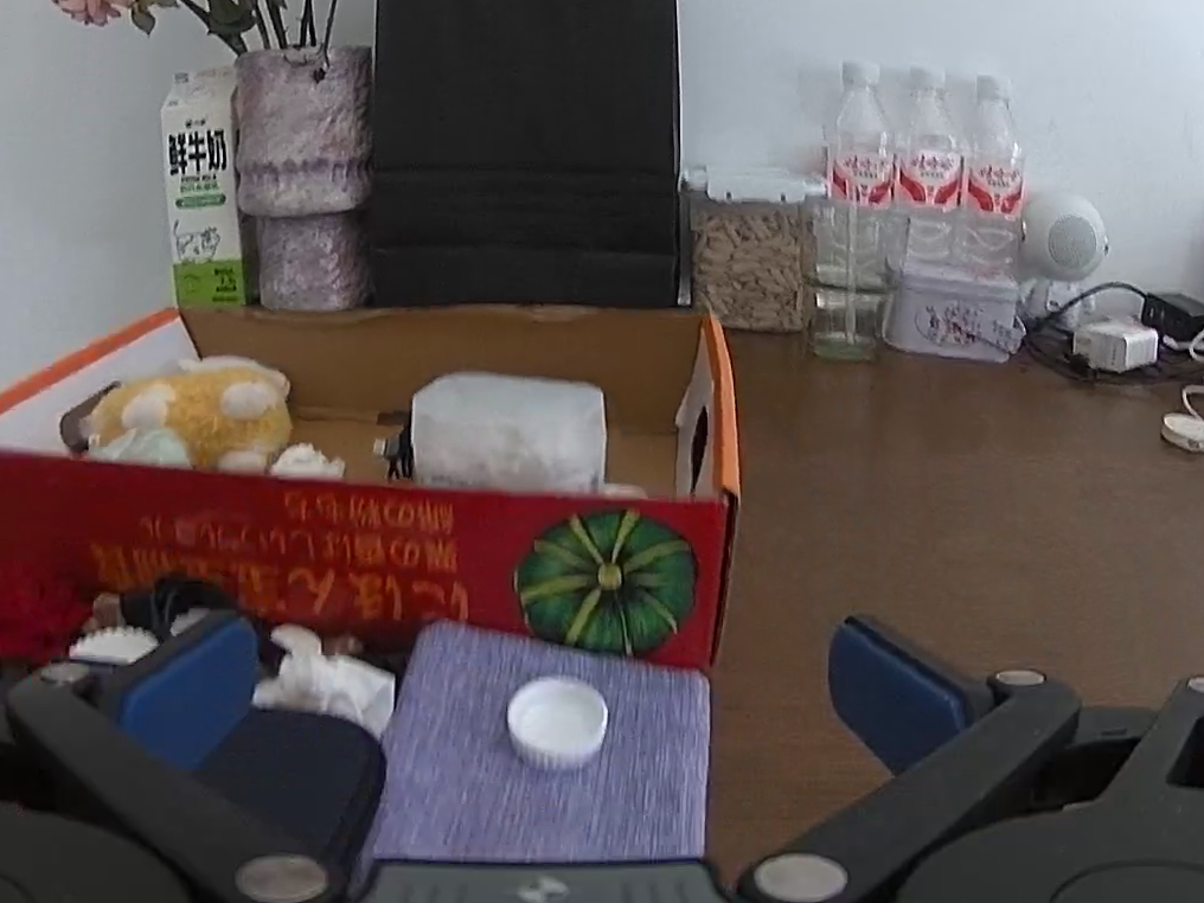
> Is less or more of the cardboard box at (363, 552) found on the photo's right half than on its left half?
less
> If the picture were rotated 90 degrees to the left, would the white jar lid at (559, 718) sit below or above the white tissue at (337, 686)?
above
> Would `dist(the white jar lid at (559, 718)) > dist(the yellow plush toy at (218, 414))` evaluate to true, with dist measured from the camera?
no
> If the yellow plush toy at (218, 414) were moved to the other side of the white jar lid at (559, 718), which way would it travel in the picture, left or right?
right
